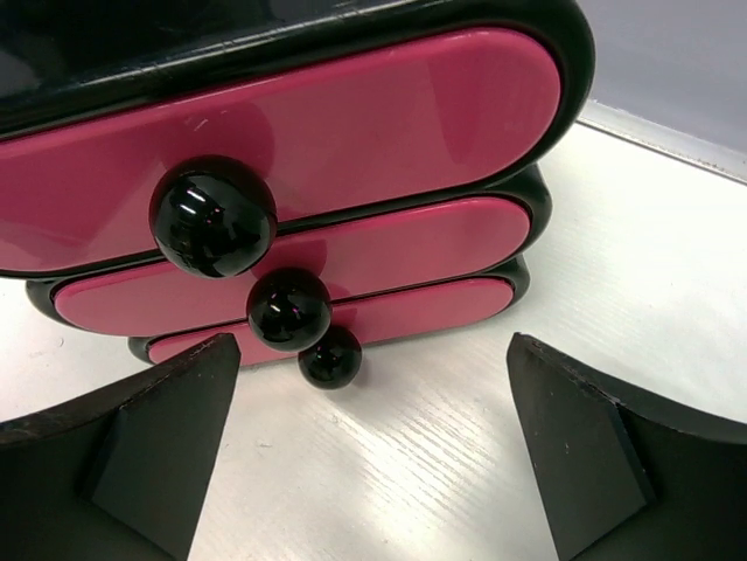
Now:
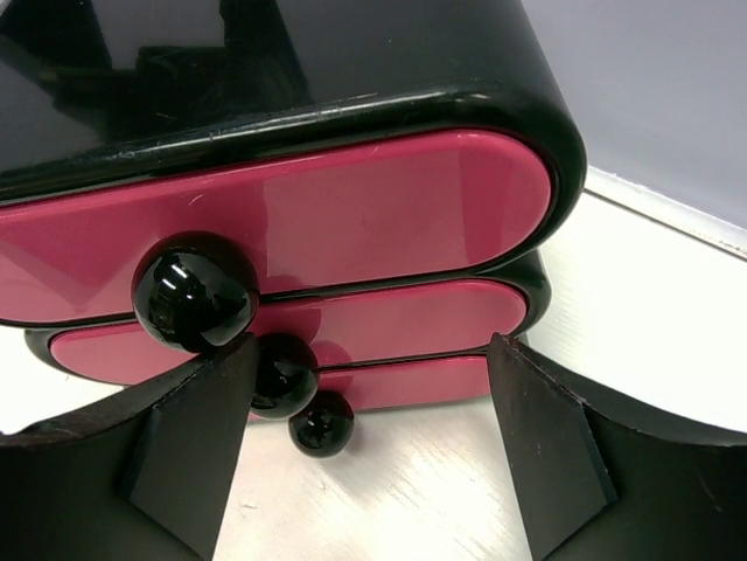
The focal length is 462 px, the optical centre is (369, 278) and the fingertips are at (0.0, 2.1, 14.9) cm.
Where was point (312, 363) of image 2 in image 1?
[324, 295]
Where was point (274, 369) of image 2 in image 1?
[288, 303]
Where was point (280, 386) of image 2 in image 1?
[292, 322]
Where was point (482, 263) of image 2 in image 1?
[489, 176]
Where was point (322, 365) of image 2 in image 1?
[334, 297]
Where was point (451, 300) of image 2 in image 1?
[457, 220]
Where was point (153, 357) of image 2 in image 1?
[159, 300]
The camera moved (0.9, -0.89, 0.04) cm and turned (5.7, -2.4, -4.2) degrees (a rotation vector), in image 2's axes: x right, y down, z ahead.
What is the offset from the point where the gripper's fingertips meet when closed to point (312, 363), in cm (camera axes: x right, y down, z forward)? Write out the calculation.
Same point in image 1: (324, 295)
Lens distortion: small
Corrected for the turn = (324, 295) rotated by (-5.7, 2.4, 4.2) degrees = (340, 339)
Parallax in x = 340 - 312 = 28 px
Pixels from centre = 340 - 369 = -29 px
Depth = (focal length × move right - pixels from centre × move ahead) / parallax = (462 × 0.9 - (-29) × 0.04) / 28 = (415.8 - (-1.16)) / 28 = 416.96 / 28 = 14.9 cm
Right of the camera = (x - centre x) × depth / focal length = (312 - 369) × 14.9 / 462 = -1.8 cm
Down from the camera = (y - centre y) × depth / focal length = (363 - 278) × 14.9 / 462 = 2.7 cm
Offset = (right, down, depth) - fingertips = (-1.8, 2.7, 14.9) - (0.0, 2.1, 14.9) = (-1.8, 0.6, 0.0) cm
If I closed now, would that point be between the fingertips? yes
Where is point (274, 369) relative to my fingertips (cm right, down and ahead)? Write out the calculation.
Same point in image 1: (288, 303)
Lens distortion: small
Corrected for the turn = (288, 303) rotated by (-5.7, 2.4, 4.2) degrees = (304, 344)
Parallax in x = 304 - 274 = 30 px
Pixels from centre = 304 - 369 = -65 px
Depth = (focal length × move right - pixels from centre × move ahead) / parallax = (462 × 0.9 - (-65) × 0.04) / 30 = (415.8 - (-2.6)) / 30 = 418.4 / 30 = 13.9 cm
Right of the camera = (x - centre x) × depth / focal length = (274 - 369) × 13.9 / 462 = -2.9 cm
Down from the camera = (y - centre y) × depth / focal length = (369 - 278) × 13.9 / 462 = 2.7 cm
Offset = (right, down, depth) - fingertips = (-2.9, 2.7, 13.9) - (0.0, 2.1, 14.9) = (-2.9, 0.6, -1.0) cm
If I closed now, would that point be between the fingertips? maybe
